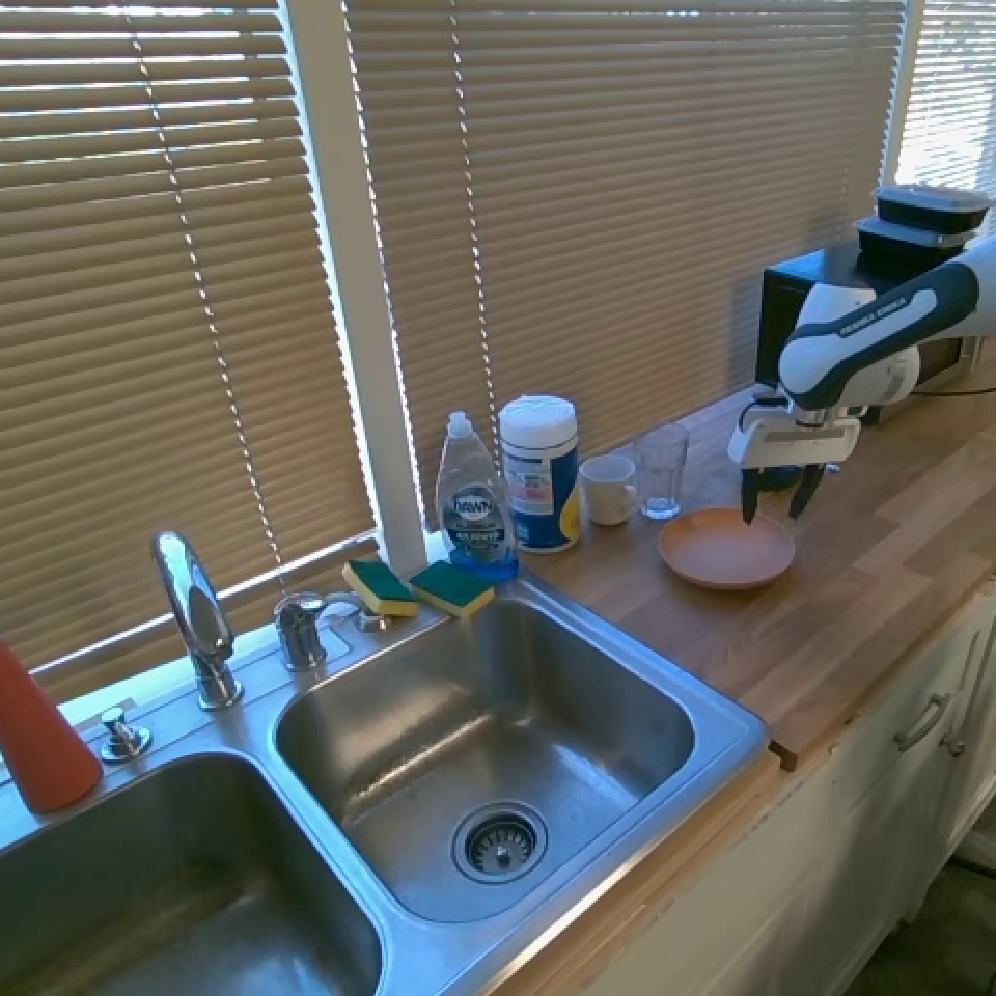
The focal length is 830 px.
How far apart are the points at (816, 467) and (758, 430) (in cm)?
14.6
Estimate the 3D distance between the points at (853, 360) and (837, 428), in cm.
26.8
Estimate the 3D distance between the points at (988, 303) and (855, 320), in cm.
13.5
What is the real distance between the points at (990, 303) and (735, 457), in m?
0.39
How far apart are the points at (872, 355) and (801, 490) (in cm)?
35.3
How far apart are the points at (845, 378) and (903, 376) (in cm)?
10.4
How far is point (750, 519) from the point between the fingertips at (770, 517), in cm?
4.9
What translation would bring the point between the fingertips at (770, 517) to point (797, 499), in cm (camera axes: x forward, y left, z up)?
0.5, -4.0, 2.7
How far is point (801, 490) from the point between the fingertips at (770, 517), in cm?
5.9
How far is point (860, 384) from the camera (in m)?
0.95
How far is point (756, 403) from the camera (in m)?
1.08
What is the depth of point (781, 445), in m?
1.12
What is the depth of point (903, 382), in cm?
98.3
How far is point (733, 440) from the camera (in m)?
1.11
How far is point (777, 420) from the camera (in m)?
1.09
